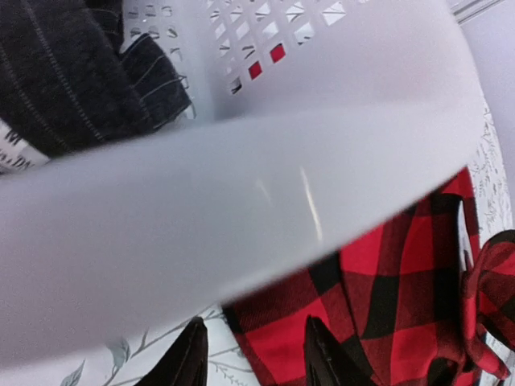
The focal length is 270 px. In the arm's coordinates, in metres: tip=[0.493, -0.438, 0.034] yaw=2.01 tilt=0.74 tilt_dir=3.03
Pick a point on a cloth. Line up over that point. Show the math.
Cloth: pixel (70, 100)
Spot straight below the gripper: (237, 315)
Gap right in the picture ≈ -0.063 m
Gap up in the picture ≈ 0.067 m
Picture right, in the arm's axes = (cos(yaw), sin(yaw)) = (cos(2.01), sin(2.01)) = (-0.425, 0.905)
Picture up, in the arm's axes = (-sin(yaw), cos(yaw)) = (-0.905, -0.425)
Move = gap right × picture right + gap up × picture up = -0.063 × (-0.425, 0.905) + 0.067 × (-0.905, -0.425) = (-0.034, -0.085) m
New position = tip + move = (0.493, -0.438) + (-0.034, -0.085) = (0.459, -0.523) m
Length of the move = √((-0.034)² + (-0.085)²) = 0.092 m
Lined up before the move (within 0.02 m)? 0.092 ≥ 0.02, so no
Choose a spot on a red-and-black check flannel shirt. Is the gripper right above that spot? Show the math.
Red-and-black check flannel shirt: pixel (392, 297)
Spot straight below the gripper: (237, 315)
Gap right in the picture ≈ 0.099 m
Gap up in the picture ≈ -0.006 m, after correcting for the viewing angle (in raw pixels, the point is above the landing spot)
Picture right, in the arm's axes = (cos(yaw), sin(yaw)) = (cos(2.01), sin(2.01)) = (-0.425, 0.905)
Picture up, in the arm's axes = (-sin(yaw), cos(yaw)) = (-0.905, -0.425)
Move = gap right × picture right + gap up × picture up = 0.099 × (-0.425, 0.905) + (-0.006) × (-0.905, -0.425) = (-0.037, 0.092) m
New position = tip + move = (0.493, -0.438) + (-0.037, 0.092) = (0.456, -0.346) m
Length of the move = √((-0.037)² + 0.092²) = 0.099 m
Lined up (within 0.02 m)? 0.099 ≥ 0.02, so no
